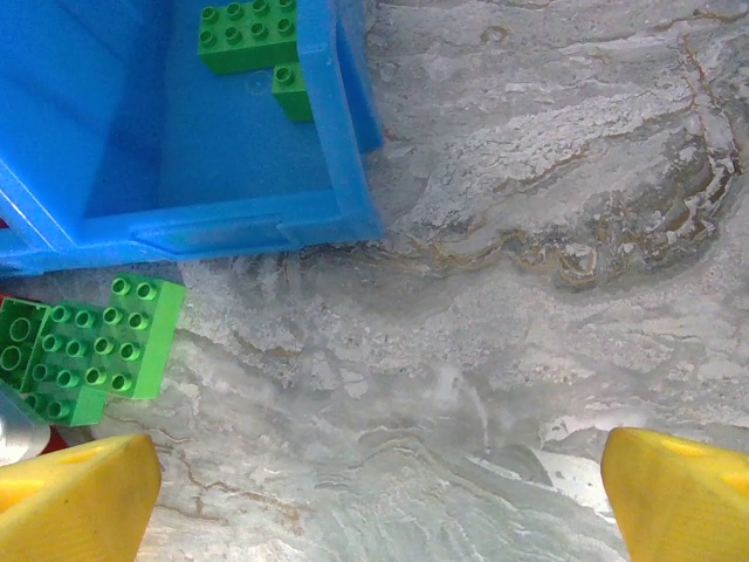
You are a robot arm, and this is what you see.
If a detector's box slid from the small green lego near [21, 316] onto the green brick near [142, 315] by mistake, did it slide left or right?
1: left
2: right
2: right
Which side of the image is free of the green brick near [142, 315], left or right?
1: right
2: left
1: right
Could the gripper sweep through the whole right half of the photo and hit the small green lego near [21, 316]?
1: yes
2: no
2: no
